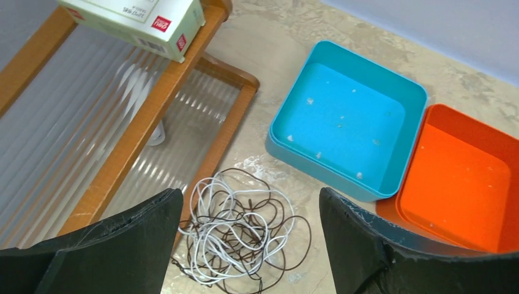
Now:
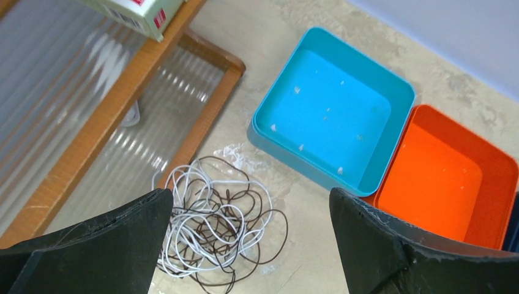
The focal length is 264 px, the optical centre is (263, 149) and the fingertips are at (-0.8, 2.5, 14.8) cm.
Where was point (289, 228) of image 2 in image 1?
[312, 236]
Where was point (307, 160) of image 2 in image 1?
[326, 166]
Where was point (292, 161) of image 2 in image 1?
[311, 168]
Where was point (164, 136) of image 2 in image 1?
[187, 153]
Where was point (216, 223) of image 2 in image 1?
[240, 232]
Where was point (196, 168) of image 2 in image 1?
[218, 180]
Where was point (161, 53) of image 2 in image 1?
[183, 72]
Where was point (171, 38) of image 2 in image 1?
[191, 59]
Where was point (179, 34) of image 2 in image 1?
[197, 57]
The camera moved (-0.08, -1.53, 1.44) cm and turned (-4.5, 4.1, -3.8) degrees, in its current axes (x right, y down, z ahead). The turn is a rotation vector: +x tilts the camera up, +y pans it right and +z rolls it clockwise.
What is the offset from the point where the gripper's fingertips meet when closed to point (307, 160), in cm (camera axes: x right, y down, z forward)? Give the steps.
Match in image 1: (326, 166)
Lens distortion: small, but the parallax is too slight for a reliable depth
Depth ~ 32.9 cm
Right of the camera = (x - centre x) * depth / focal length = (307 - 263) * 32.9 / 264 = 5.5 cm
Down from the camera = (y - centre y) * depth / focal length = (160 - 149) * 32.9 / 264 = 1.4 cm
From the fingertips = (right, down, depth) - fingertips = (5.5, 1.4, 32.9) - (-0.8, 2.5, 14.8) = (6.3, -1.1, 18.1) cm
Between the fingers? no
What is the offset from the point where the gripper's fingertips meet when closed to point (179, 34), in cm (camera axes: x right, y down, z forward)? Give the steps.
Match in image 1: (197, 57)
Lens distortion: small
Without the rotation = (197, 57) rotated by (4.5, -4.1, 3.8) degrees = (181, 26)
Parallax in y = 26 - 34 = -8 px, too small to triangulate
Depth ~ 22.9 cm
Right of the camera = (x - centre x) * depth / focal length = (179 - 263) * 22.9 / 264 = -7.3 cm
Down from the camera = (y - centre y) * depth / focal length = (34 - 149) * 22.9 / 264 = -10.0 cm
From the fingertips = (right, down, depth) - fingertips = (-7.3, -10.0, 22.9) - (-0.8, 2.5, 14.8) = (-6.5, -12.5, 8.1) cm
Between the fingers? no
